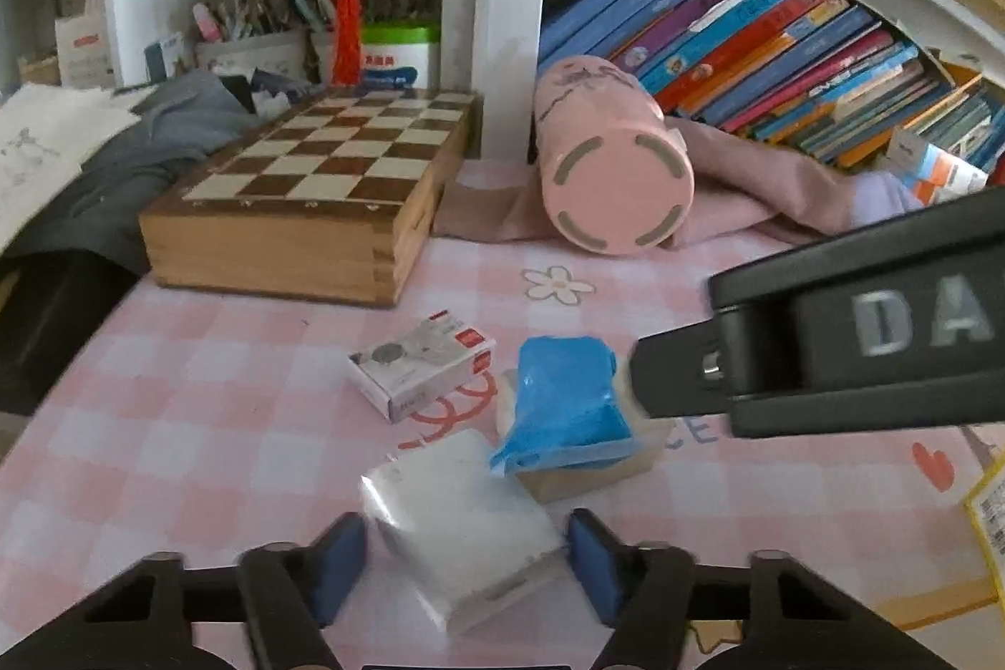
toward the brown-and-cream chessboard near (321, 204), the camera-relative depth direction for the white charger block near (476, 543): farther
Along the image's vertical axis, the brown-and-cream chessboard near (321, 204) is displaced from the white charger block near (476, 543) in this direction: up.
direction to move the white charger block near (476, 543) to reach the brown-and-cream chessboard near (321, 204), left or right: left
